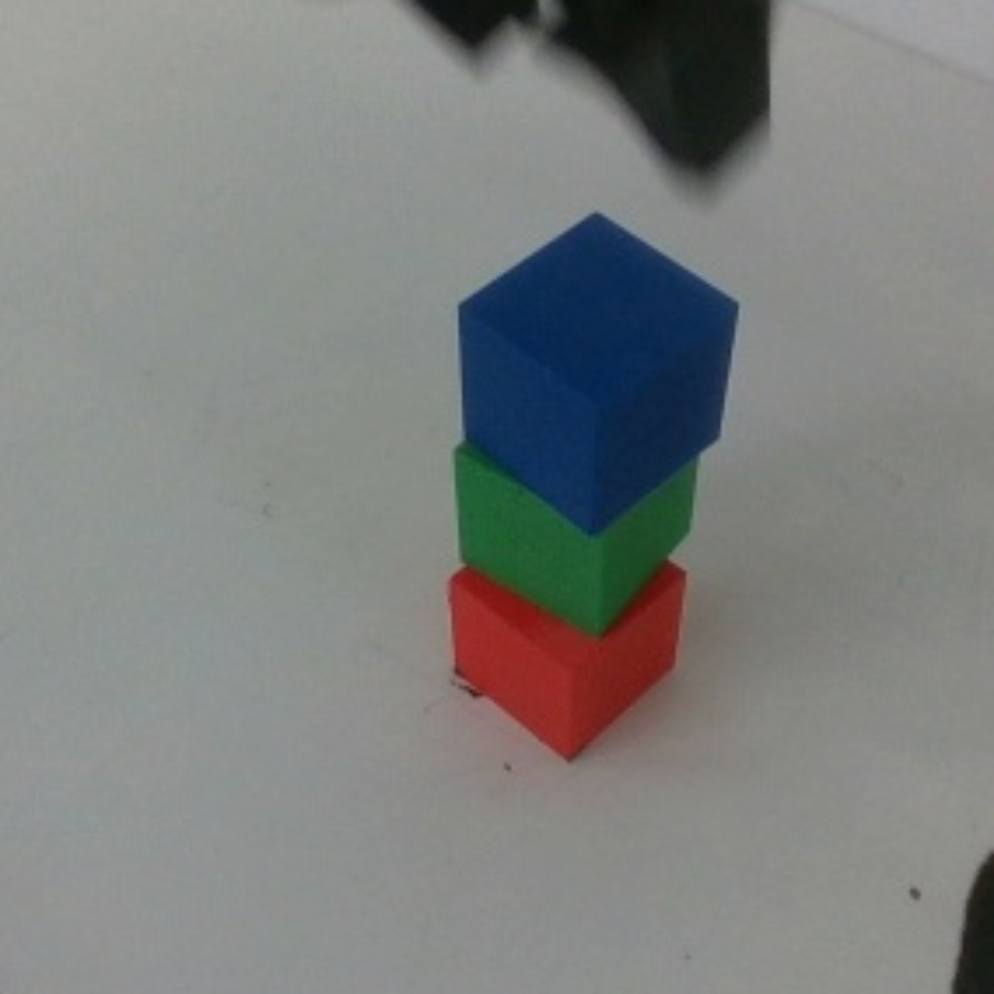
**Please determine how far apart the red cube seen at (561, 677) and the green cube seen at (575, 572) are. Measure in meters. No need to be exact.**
My estimate is 0.04 m.

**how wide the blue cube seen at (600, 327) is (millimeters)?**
The blue cube seen at (600, 327): about 69 mm.

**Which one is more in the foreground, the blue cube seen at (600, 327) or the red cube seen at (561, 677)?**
The blue cube is closer.

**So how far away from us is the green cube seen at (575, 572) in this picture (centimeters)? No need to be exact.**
42 cm from the camera.

